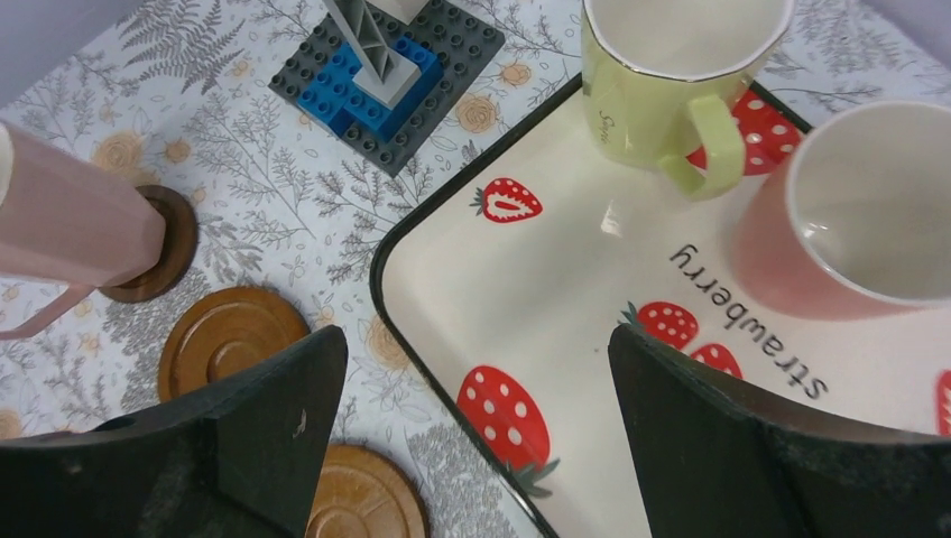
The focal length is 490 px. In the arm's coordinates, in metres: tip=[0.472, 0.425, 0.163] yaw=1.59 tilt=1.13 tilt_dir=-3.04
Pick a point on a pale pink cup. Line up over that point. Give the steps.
Pale pink cup: pixel (840, 257)
Where the gripper would land: (521, 365)
Gap right in the picture ≈ 0.181 m
Gap up in the picture ≈ 0.057 m
Picture right, in the arm's axes = (cos(yaw), sin(yaw)) = (cos(1.59), sin(1.59)) = (-0.019, 1.000)
Picture up, in the arm's axes = (-sin(yaw), cos(yaw)) = (-1.000, -0.019)
Move = gap right · picture right + gap up · picture up = 0.181 · (-0.019, 1.000) + 0.057 · (-1.000, -0.019) = (-0.060, 0.180) m
Target = tip + move = (0.472, 0.425) + (-0.060, 0.180) = (0.412, 0.605) m
Length of the move = √((-0.060)² + 0.180²) = 0.190 m
Lined up already (within 0.02 m)? 0.190 ≥ 0.02, so no
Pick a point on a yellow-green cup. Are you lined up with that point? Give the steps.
Yellow-green cup: pixel (675, 53)
Where the gripper would land: (521, 365)
Gap right in the picture ≈ 0.085 m
Gap up in the picture ≈ 0.140 m
Picture right, in the arm's axes = (cos(yaw), sin(yaw)) = (cos(1.59), sin(1.59)) = (-0.019, 1.000)
Picture up, in the arm's axes = (-sin(yaw), cos(yaw)) = (-1.000, -0.019)
Move = gap right · picture right + gap up · picture up = 0.085 · (-0.019, 1.000) + 0.140 · (-1.000, -0.019) = (-0.142, 0.082) m
Target = tip + move = (0.472, 0.425) + (-0.142, 0.082) = (0.330, 0.507) m
Length of the move = √((-0.142)² + 0.082²) = 0.164 m
Lined up (within 0.02 m)? 0.164 ≥ 0.02, so no
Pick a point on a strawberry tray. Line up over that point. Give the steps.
Strawberry tray: pixel (556, 247)
Where the gripper would land: (521, 365)
Gap right in the picture ≈ 0.024 m
Gap up in the picture ≈ 0.073 m
Picture right, in the arm's axes = (cos(yaw), sin(yaw)) = (cos(1.59), sin(1.59)) = (-0.019, 1.000)
Picture up, in the arm's axes = (-sin(yaw), cos(yaw)) = (-1.000, -0.019)
Move = gap right · picture right + gap up · picture up = 0.024 · (-0.019, 1.000) + 0.073 · (-1.000, -0.019) = (-0.073, 0.023) m
Target = tip + move = (0.472, 0.425) + (-0.073, 0.023) = (0.399, 0.448) m
Length of the move = √((-0.073)² + 0.023²) = 0.077 m
Lined up already (within 0.02 m)? 0.077 ≥ 0.02, so no
